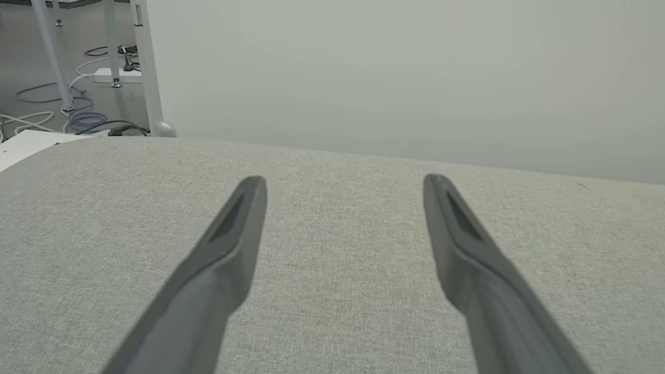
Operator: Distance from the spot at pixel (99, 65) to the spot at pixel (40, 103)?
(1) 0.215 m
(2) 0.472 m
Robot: (2) 0.472 m
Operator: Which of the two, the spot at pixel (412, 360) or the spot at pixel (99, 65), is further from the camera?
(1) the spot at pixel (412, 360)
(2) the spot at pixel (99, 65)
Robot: (2) the spot at pixel (99, 65)
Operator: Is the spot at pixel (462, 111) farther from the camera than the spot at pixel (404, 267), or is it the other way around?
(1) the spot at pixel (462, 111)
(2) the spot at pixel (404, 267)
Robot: (1) the spot at pixel (462, 111)
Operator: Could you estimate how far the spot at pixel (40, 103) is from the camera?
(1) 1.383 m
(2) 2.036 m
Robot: (1) 1.383 m
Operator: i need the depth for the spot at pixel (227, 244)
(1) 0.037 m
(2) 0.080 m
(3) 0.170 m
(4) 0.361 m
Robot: (2) 0.080 m
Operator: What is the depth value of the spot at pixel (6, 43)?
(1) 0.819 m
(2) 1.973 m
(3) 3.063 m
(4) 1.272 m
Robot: (2) 1.973 m
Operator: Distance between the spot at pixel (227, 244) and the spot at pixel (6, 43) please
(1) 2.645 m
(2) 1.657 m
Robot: (1) 2.645 m
